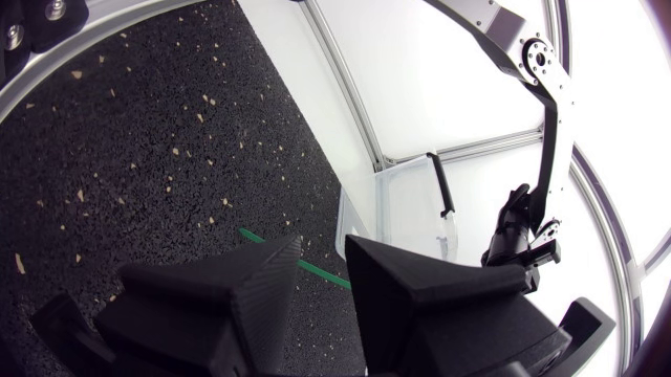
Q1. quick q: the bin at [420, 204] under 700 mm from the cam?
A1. Yes

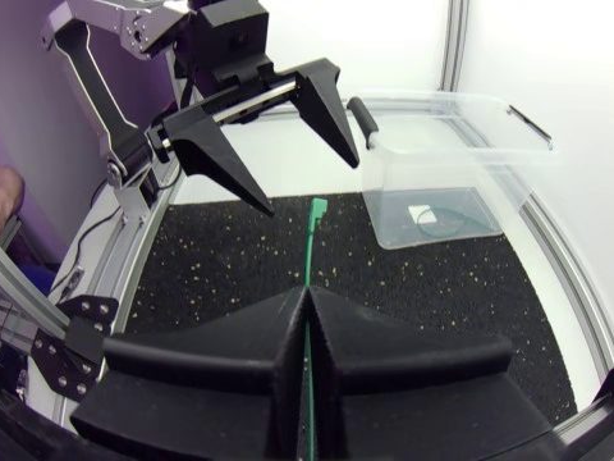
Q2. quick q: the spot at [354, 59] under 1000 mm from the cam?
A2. Yes

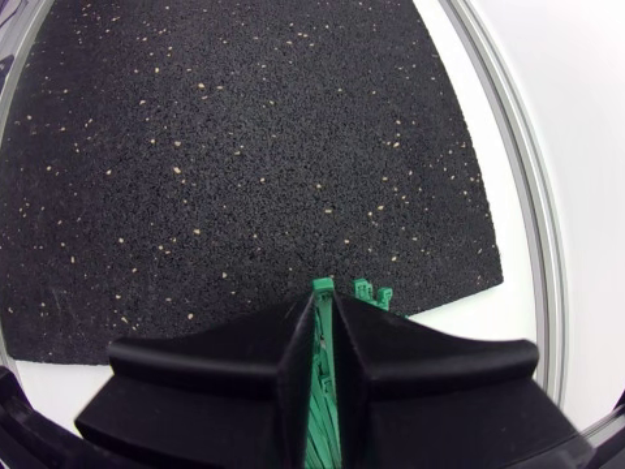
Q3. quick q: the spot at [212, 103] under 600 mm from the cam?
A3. Yes

